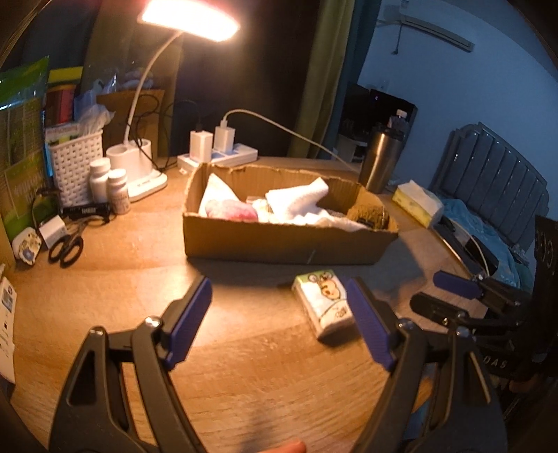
Q: camera to point (281, 400) distance pls
Tell me briefly.
A: Estimated at 12.7 cm.
Q: In this picture, how far from the camera is point (117, 325)? Answer in a sentence.
A: That's 13.8 cm.
Q: Estimate how far from the lens point (400, 188) is. Tell me briefly.
A: Looks like 45.1 cm.
Q: How distant is point (117, 325) from point (268, 46)? Tell me briefly.
A: About 99.0 cm apart.
Q: Find the distance between point (184, 340) and the camera. Tell me briefly.
A: Maybe 7.4 cm.
Q: Could you figure out which of point (134, 310) and point (383, 201) is farther away? Answer in a sentence.
A: Point (383, 201) is the more distant one.
Q: i need the depth for point (268, 46)
Answer in a sentence.
A: The depth is 66.0 cm.
